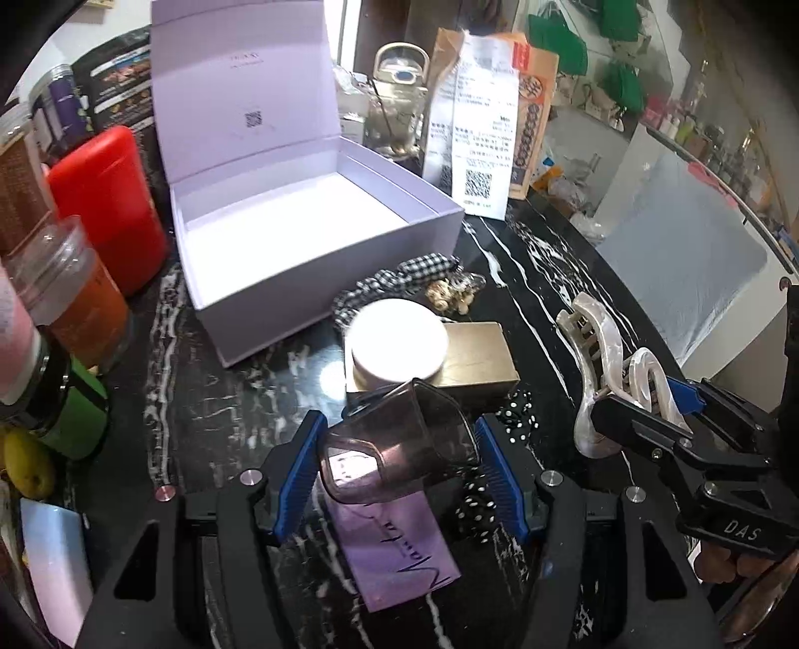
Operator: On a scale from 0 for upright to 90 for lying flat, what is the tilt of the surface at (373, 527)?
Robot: About 90 degrees.
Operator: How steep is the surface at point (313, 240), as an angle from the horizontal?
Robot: About 1 degree.
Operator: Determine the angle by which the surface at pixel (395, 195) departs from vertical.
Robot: About 5 degrees.
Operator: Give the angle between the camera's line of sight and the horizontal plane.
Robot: About 51 degrees.
